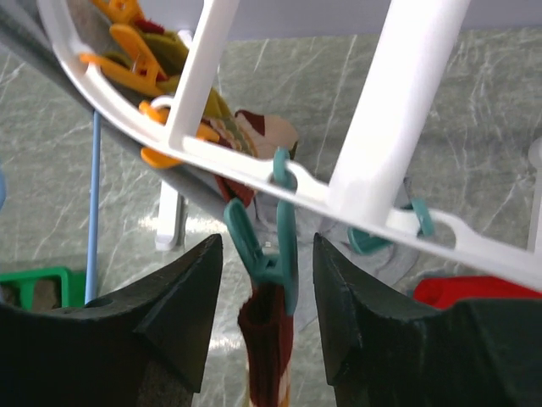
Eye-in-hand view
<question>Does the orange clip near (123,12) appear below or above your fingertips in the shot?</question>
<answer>In the shot, the orange clip near (123,12) is above the fingertips.</answer>
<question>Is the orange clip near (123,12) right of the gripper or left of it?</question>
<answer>From what I can see, left.</answer>
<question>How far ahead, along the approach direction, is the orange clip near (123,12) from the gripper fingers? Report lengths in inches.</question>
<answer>5.0 in or so.</answer>
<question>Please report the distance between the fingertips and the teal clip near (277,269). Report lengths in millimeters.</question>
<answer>Around 15 mm, I'd say.</answer>
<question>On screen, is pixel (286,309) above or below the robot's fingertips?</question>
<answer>In the photo, pixel (286,309) is below the robot's fingertips.</answer>
